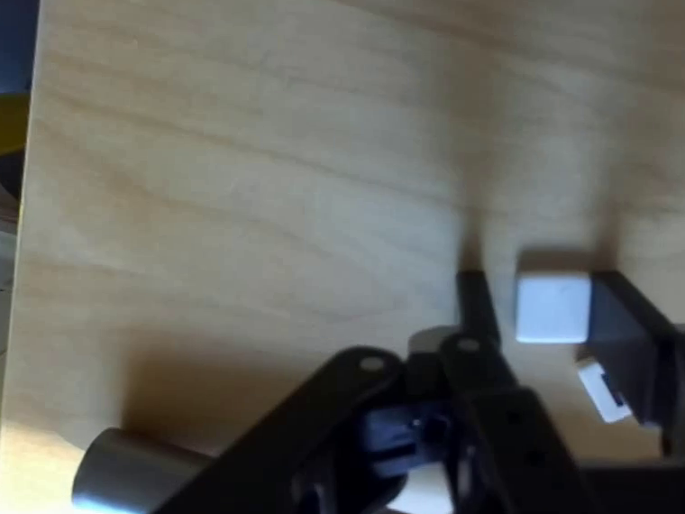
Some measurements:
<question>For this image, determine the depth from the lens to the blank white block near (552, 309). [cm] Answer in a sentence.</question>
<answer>The estimated depth of the blank white block near (552, 309) from the camera is 16.3 cm.</answer>
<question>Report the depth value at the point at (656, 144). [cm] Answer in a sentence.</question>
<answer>The point at (656, 144) has a depth from the camera of 14.8 cm.</answer>
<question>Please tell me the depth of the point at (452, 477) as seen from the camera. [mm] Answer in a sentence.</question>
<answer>The distance between the lens and the point at (452, 477) is 115 mm.</answer>
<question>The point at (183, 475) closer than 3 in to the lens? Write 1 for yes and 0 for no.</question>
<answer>0</answer>
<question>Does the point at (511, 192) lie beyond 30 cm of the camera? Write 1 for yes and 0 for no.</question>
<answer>0</answer>
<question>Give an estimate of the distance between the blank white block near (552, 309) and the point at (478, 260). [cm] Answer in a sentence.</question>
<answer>The distance of the blank white block near (552, 309) from the point at (478, 260) is about 2.3 cm.</answer>
